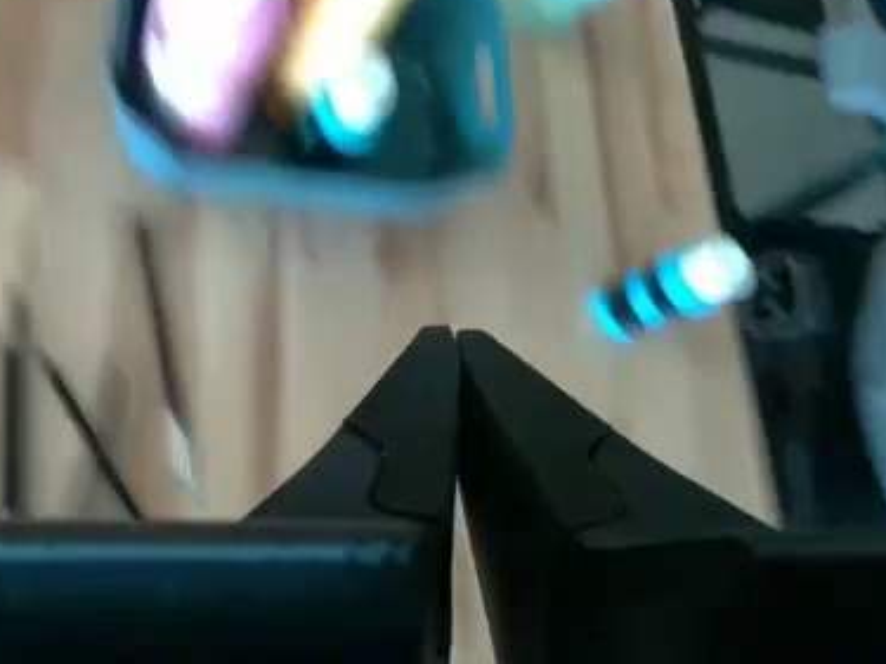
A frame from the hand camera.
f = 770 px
the loose paintbrushes at pixel [12, 421] horizontal offset from tool tip (cm): 17.7 left
Vertical direction from the gripper axis to the loose paintbrushes at pixel [12, 421] in wrist view: down
the loose paintbrushes at pixel [12, 421] forward separation from the gripper tips along the approach axis (cm): 19.5
